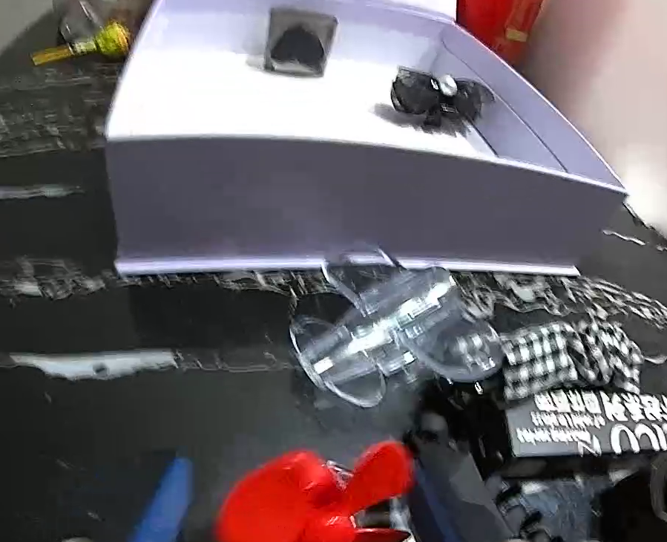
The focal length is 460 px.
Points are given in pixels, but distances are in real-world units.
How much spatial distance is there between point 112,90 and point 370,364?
24.8 centimetres

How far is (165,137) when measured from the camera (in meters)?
0.127

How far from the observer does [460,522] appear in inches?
3.05

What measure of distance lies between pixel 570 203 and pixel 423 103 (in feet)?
0.400

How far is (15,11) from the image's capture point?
0.400 metres

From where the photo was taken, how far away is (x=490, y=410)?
0.137 meters

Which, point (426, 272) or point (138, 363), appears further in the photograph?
point (426, 272)

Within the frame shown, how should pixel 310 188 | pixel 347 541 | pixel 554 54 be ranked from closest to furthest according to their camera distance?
pixel 347 541 → pixel 310 188 → pixel 554 54

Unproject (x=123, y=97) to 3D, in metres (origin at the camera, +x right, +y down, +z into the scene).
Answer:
(-0.073, -0.065, 0.143)

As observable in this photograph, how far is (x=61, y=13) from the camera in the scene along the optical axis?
32.0 centimetres

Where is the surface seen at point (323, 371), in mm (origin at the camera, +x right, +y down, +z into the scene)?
(-3, 31, 137)

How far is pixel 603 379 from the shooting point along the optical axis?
0.143 meters

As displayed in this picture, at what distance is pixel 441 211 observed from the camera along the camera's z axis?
17.5 centimetres

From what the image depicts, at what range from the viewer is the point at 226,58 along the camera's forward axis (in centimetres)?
30.6

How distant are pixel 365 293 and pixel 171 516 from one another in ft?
0.310

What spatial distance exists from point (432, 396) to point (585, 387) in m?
0.060

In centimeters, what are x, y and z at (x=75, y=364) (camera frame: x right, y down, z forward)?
(-8.5, 2.9, 13.1)

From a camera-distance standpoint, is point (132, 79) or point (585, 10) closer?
point (132, 79)

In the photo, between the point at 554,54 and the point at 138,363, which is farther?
the point at 554,54

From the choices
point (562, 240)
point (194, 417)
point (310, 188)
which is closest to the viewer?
point (194, 417)

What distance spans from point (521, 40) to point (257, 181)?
340 mm

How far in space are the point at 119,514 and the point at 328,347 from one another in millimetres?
82

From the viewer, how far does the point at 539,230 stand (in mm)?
195
